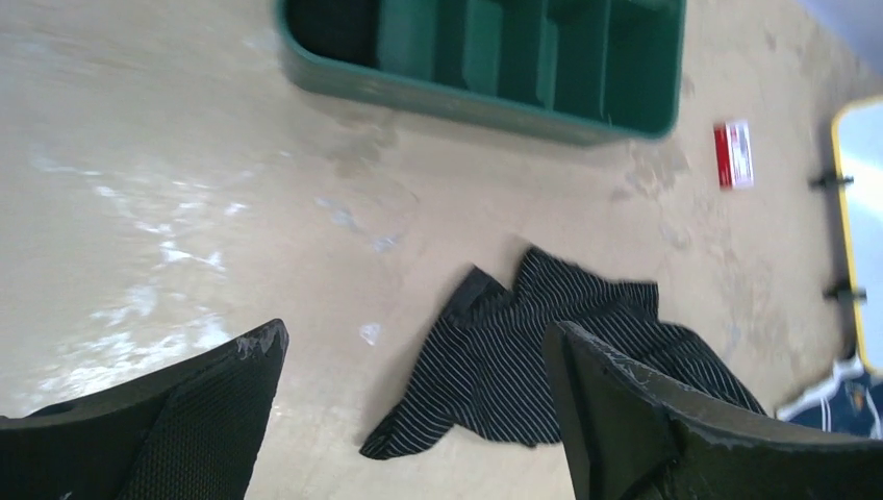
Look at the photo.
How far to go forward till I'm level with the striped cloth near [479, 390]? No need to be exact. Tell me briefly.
Something like 9 cm.
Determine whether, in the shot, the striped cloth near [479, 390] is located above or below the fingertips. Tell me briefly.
In the shot, the striped cloth near [479, 390] is below the fingertips.
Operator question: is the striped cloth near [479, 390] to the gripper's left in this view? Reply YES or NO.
NO
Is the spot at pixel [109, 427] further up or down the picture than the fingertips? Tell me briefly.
In the picture, the spot at pixel [109, 427] appears further down.
